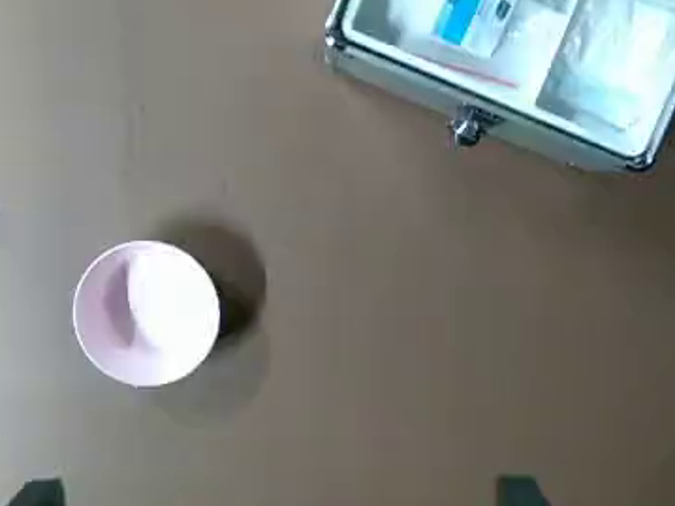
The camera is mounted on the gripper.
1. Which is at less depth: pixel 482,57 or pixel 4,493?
Pixel 482,57
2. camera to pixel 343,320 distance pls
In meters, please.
0.638 metres
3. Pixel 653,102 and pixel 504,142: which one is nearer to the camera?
Pixel 653,102
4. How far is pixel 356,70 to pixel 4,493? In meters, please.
0.483 metres
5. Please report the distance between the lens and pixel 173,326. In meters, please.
0.634 metres
